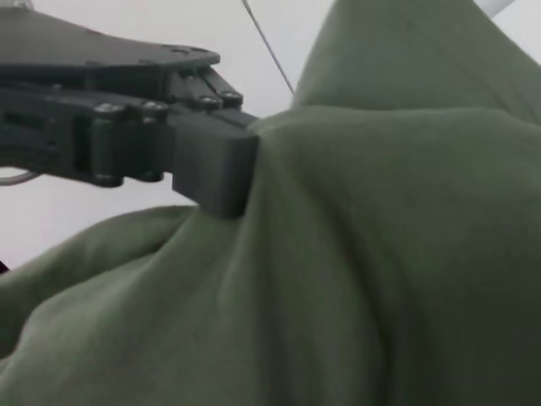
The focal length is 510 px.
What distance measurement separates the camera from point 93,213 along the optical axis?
0.63 m

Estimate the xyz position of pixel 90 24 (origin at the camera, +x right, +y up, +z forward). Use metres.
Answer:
(-0.196, 0.192, 0.548)

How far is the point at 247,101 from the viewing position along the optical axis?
25.36 inches

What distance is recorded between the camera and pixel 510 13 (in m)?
0.67

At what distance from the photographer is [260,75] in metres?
0.64

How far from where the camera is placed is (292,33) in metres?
0.64

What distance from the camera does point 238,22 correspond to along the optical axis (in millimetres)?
606

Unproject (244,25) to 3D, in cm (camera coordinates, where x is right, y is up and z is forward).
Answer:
(-3.6, 21.4, 61.1)

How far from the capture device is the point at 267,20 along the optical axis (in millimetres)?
620

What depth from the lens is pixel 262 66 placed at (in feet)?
2.09

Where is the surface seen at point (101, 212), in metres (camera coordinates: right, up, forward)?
(-0.213, -0.008, 0.630)

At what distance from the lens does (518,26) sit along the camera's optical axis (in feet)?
2.07
